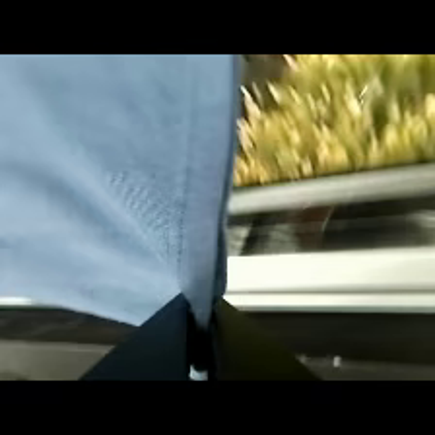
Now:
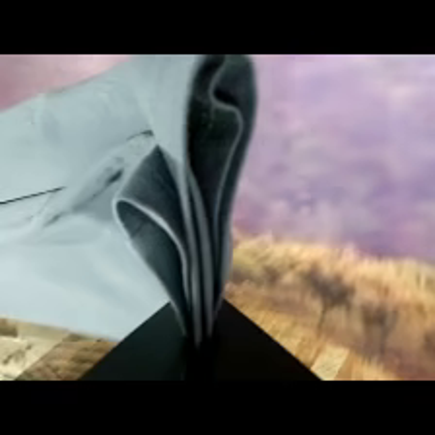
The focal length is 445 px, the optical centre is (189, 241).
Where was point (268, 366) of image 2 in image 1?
on the gripper
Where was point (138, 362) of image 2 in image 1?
on the gripper
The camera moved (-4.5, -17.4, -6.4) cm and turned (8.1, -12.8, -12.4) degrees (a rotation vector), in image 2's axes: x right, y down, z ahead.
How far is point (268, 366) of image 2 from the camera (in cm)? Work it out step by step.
In image 1: it moves with the camera, so can't triangulate
Depth ≈ 10.5 cm
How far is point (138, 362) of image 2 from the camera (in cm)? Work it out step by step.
In image 1: it moves with the camera, so can't triangulate
Depth ≈ 10.6 cm
